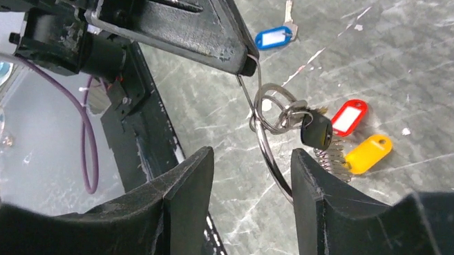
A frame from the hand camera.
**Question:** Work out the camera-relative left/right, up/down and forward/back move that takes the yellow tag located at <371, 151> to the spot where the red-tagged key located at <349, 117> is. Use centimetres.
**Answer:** left: 1.4 / up: 2.9 / forward: 1.5

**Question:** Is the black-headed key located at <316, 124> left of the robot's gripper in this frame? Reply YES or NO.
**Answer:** NO

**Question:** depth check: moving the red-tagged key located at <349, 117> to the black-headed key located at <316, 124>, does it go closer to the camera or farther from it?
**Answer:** closer

